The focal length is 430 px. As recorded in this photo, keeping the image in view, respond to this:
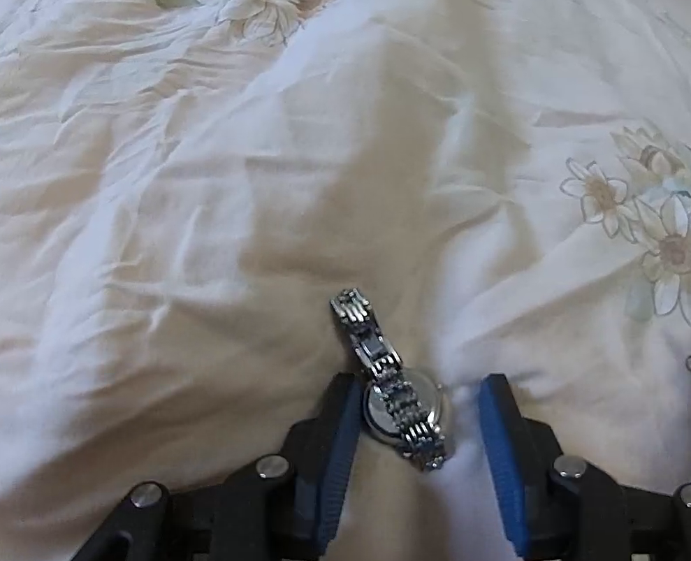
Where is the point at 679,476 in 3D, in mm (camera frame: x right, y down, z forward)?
(106, 67, 98)

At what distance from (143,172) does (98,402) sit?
0.244ft

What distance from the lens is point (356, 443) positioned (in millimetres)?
99

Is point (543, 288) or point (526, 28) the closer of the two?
point (543, 288)

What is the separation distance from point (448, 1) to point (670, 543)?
238 millimetres

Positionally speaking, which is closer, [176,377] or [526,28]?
[176,377]

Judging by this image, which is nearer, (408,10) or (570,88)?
(408,10)

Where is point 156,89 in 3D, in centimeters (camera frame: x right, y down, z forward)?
(-8.2, -7.7, 15.4)

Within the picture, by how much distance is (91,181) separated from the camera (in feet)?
0.41

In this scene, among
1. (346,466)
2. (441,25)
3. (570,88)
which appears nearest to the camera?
(346,466)

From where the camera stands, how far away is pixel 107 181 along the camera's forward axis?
4.93 inches

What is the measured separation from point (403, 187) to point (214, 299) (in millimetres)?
65

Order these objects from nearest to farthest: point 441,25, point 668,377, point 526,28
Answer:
point 668,377, point 441,25, point 526,28

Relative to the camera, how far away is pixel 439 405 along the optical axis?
0.11 metres

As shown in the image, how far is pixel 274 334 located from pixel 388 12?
0.473 ft

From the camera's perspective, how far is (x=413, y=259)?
0.12m

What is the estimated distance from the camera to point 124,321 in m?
0.09

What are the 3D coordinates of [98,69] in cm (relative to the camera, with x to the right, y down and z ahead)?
(-11.9, -9.4, 15.8)

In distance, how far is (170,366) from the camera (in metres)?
0.09

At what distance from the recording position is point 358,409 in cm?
10.5

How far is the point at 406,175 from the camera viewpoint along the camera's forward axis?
128mm

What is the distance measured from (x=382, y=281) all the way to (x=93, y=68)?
16.8 centimetres
